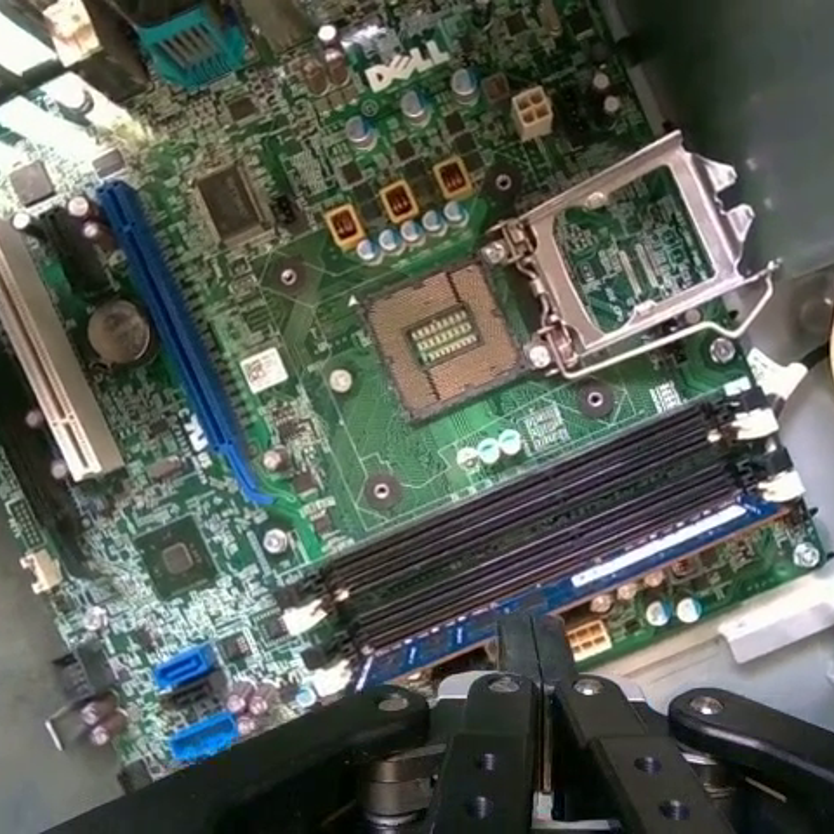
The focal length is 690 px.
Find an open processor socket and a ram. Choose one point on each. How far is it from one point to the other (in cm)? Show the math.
Open processor socket: at (443, 339), depth ~ 22.0 cm
Ram: at (621, 563), depth ~ 19.6 cm
Gap in the image plane ~ 8.5 cm
Depth gap = 22.0 - 19.6 = 2.4 cm
Straight-line distance = sqrt(gap in the image plane**2 + depth gap**2) = sqrt(8.5**2 + 2.4**2) = 8.8 cm
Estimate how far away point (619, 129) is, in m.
0.216
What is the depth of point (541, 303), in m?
0.215
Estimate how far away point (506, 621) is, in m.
0.157
